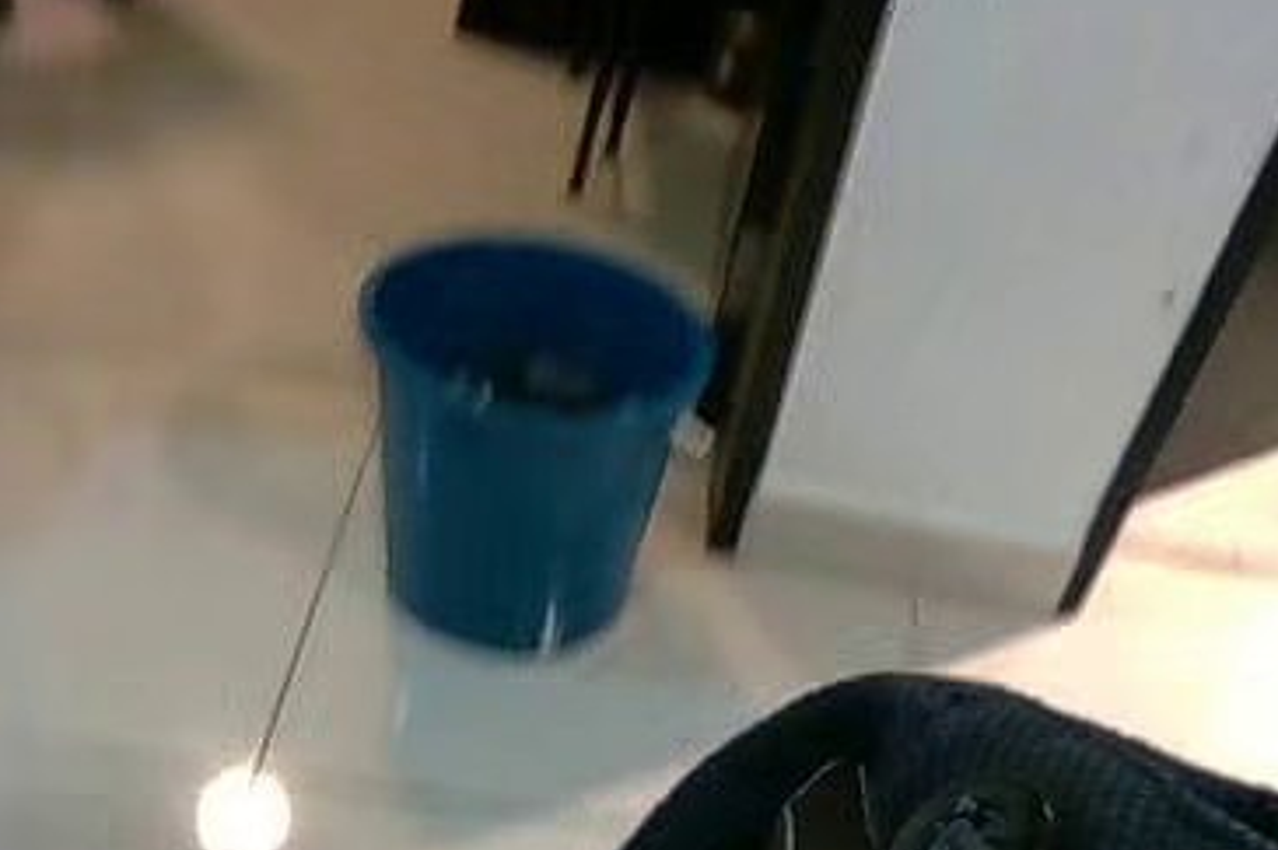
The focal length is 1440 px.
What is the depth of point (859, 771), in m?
0.098
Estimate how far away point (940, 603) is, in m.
1.327
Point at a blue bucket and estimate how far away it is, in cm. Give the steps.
Pixel: (558, 484)
Edges: (384, 392), (653, 492)
Size in pixels = sqrt((653 - 384)^2 + (492 - 392)^2) = 287 px
Real size ≈ 20.9 cm
Distance = focal length * real size / size in pixels = 1440 * 20.9 / 287 = 104.9 cm
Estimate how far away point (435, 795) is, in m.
1.015
